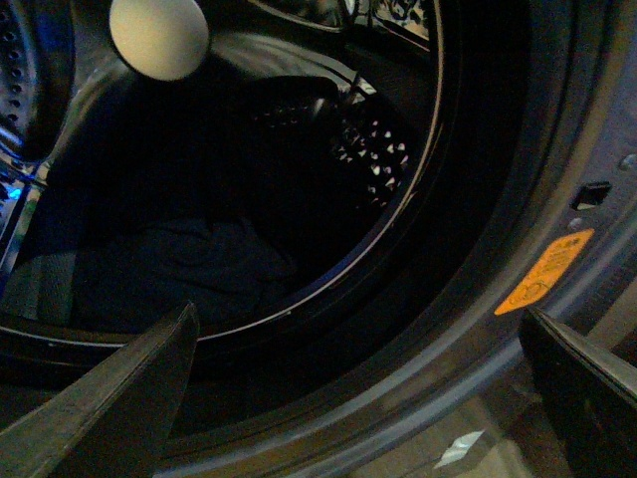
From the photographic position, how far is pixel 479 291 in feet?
0.709

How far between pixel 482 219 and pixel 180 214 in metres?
0.291

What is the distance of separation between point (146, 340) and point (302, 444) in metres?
0.227

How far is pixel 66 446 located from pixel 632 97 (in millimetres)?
204

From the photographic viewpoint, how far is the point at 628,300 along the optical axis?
265 millimetres

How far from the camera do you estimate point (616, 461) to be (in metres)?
0.071

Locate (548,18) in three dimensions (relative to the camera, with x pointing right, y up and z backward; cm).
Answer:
(8.7, 8.5, -14.7)

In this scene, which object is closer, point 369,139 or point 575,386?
point 575,386

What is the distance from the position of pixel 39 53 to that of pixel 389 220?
0.475 metres

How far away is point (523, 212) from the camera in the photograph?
0.190 metres

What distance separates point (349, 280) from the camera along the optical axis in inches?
12.47

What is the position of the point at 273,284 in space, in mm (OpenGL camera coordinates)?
(-43, -38, -380)

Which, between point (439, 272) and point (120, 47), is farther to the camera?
point (120, 47)

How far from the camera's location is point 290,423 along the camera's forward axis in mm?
274

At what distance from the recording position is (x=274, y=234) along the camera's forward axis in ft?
1.345

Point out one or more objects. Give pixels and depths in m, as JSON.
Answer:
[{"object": "clothes", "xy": [184, 269], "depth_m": 0.364}]

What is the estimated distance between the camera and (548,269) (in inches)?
8.26

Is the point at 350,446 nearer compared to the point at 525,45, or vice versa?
the point at 525,45
